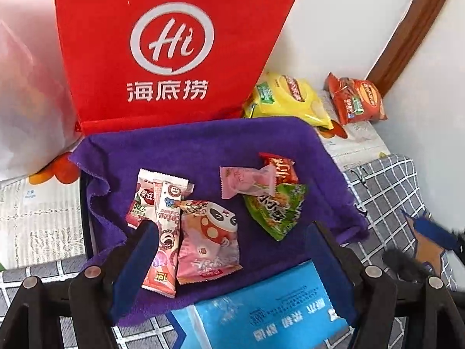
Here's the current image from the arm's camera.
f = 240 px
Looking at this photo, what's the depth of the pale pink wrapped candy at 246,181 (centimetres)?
28.6 cm
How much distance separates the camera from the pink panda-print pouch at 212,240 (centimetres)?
21.2 cm
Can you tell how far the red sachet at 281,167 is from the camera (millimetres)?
317 mm
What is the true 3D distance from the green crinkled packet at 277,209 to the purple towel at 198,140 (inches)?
5.5 in
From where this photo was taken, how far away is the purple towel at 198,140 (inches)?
12.7 in
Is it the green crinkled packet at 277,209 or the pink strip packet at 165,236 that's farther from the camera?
The green crinkled packet
